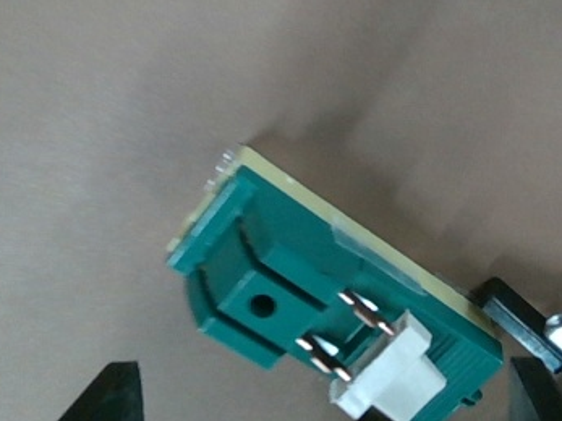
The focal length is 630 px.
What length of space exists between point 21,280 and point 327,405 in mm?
132

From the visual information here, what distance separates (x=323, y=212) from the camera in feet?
0.73

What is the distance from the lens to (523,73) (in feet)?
0.67

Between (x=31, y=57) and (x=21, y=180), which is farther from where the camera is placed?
(x=21, y=180)

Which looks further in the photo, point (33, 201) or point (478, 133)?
point (33, 201)

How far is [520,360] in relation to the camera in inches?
5.62

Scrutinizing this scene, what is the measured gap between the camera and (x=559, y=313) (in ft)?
0.81

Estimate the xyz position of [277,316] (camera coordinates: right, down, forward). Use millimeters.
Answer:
(0, 32, 200)

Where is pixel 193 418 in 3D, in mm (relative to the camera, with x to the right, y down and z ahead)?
(-35, 87, 282)

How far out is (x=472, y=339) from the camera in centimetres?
22.1

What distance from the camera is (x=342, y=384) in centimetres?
22.1

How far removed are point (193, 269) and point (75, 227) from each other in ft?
0.17

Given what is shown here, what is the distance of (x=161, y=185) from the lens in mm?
234

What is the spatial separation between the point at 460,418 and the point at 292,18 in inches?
7.24

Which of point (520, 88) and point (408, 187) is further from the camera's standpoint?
point (408, 187)

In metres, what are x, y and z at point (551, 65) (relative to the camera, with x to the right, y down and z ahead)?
(0.093, -0.049, 0.202)

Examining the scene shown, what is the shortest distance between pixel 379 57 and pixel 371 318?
87 mm

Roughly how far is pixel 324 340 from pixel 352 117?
76 millimetres

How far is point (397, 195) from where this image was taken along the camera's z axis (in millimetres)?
229

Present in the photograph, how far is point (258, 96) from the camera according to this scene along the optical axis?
0.22m
